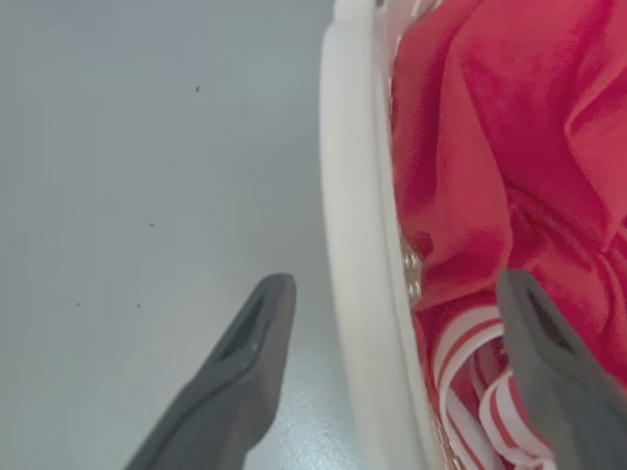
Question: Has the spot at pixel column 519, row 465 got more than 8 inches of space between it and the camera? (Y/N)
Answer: N

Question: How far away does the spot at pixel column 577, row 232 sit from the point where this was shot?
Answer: The camera is separated from the spot at pixel column 577, row 232 by 6.1 inches.

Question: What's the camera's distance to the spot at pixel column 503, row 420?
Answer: The range from the camera to the spot at pixel column 503, row 420 is 6.4 inches.

